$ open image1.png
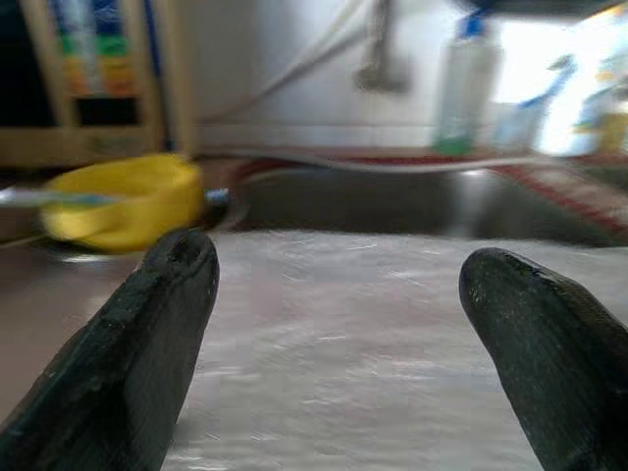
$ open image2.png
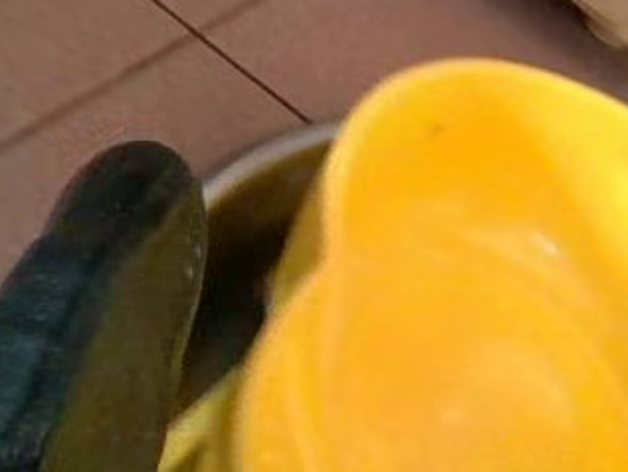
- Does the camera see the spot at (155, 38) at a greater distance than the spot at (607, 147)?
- yes
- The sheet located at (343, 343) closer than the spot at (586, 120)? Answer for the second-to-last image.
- yes
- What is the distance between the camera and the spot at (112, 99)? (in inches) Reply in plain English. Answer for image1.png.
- I'd estimate 17in.
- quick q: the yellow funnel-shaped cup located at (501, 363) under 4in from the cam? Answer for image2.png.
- no
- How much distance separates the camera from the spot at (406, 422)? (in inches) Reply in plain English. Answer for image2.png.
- About 6in.
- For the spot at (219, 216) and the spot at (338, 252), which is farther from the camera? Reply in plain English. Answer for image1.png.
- It would be the spot at (219, 216).
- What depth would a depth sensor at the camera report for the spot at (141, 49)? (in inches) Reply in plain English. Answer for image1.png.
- Approximately 16in.
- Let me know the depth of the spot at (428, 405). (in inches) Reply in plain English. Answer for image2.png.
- Maybe 6in.
